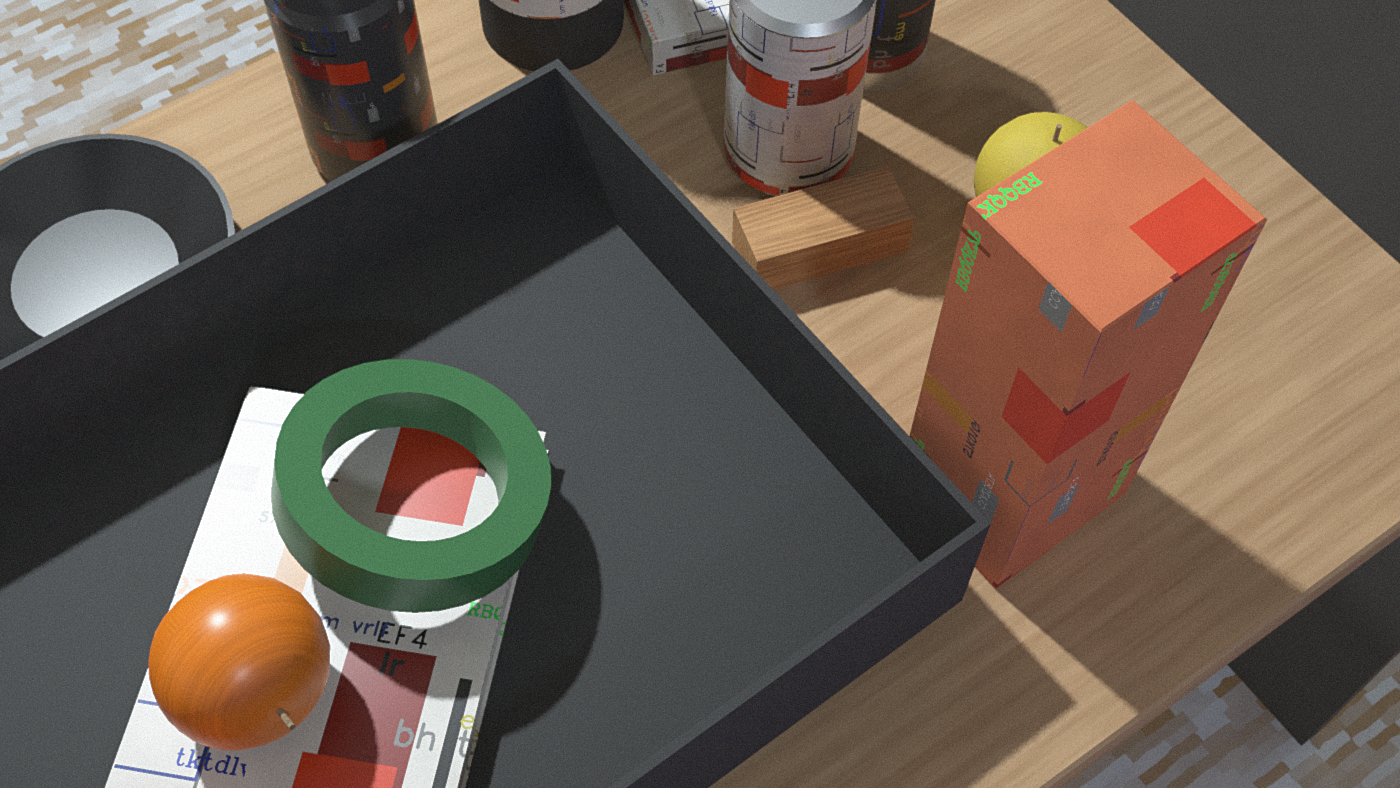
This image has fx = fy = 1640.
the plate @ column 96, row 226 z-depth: 79.8 centimeters
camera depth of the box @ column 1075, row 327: 54.5 centimeters
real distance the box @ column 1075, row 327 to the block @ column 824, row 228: 24.5 centimeters
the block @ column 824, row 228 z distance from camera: 77.4 centimeters
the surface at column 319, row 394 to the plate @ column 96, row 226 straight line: 19.8 centimeters
